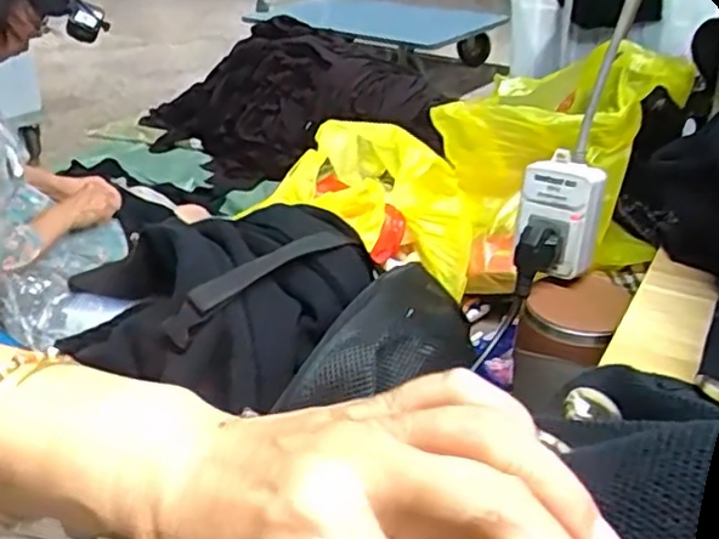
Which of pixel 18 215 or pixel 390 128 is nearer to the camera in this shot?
pixel 390 128

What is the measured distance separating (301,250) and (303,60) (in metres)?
1.89

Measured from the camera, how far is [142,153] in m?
2.59

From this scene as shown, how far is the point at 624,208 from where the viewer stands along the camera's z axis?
29.11 inches

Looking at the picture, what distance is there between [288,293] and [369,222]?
0.506ft

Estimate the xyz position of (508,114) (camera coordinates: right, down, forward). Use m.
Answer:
(0.147, -0.153, 0.714)

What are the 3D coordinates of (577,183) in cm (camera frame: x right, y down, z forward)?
(17.0, -6.7, 56.2)

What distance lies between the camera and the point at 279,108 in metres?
2.32

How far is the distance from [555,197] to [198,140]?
2146mm

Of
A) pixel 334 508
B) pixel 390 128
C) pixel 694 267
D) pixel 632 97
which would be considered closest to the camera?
pixel 334 508

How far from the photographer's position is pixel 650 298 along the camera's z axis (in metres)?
0.51

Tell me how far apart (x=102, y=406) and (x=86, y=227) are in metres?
1.10

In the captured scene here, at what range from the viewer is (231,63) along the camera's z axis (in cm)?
260.2

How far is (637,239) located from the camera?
0.72 m

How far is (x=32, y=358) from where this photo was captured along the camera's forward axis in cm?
27.0

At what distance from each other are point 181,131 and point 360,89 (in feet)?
2.32

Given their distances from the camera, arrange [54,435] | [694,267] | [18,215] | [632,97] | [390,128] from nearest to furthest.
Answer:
[54,435] → [694,267] → [632,97] → [390,128] → [18,215]

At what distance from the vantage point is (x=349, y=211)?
76.9 cm

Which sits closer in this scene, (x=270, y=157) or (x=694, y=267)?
(x=694, y=267)

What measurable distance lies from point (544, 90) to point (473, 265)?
8.48 inches

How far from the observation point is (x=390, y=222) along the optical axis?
2.471 feet

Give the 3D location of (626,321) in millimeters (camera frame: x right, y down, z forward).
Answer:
(180, 35, 488)

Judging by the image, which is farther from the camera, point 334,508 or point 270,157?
point 270,157
